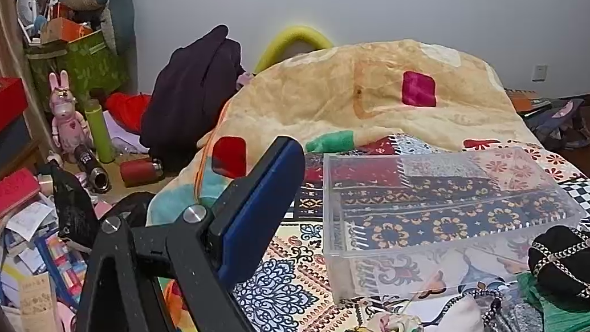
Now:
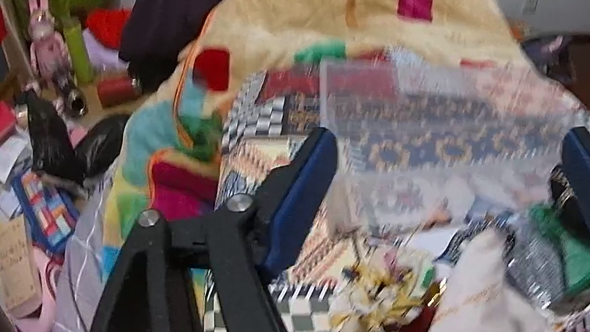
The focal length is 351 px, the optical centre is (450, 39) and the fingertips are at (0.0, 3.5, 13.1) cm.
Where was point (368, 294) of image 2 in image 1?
out of view
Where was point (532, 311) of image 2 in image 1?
out of view
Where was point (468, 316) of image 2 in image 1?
out of view
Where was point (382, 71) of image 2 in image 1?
[387, 158]
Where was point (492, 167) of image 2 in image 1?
[487, 240]
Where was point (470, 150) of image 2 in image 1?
[466, 226]
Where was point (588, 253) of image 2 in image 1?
[566, 313]
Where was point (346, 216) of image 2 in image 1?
[350, 287]
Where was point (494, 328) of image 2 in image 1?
out of view
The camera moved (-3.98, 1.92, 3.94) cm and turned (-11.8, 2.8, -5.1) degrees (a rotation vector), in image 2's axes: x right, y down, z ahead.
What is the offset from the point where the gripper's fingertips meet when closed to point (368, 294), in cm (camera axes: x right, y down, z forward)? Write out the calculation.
Match in image 1: out of view, so can't triangulate
Estimated depth ≈ 19.0 cm
Right of the camera ≈ -5.7 cm
Down from the camera ≈ 17.6 cm
Offset = (right, down, depth) − fingertips = (-5.7, 17.6, 19.0) − (0.0, 3.5, 13.1) = (-5.7, 14.1, 5.9) cm
Between the fingers? no
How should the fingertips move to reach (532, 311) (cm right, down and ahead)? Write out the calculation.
Match in image 1: out of view, so can't triangulate
Estimated depth ≈ 18.1 cm
Right of the camera ≈ 5.5 cm
Down from the camera ≈ 18.5 cm
Offset = (right, down, depth) − fingertips = (5.5, 18.5, 18.1) − (0.0, 3.5, 13.1) = (5.5, 15.0, 5.0) cm
Between the fingers? no
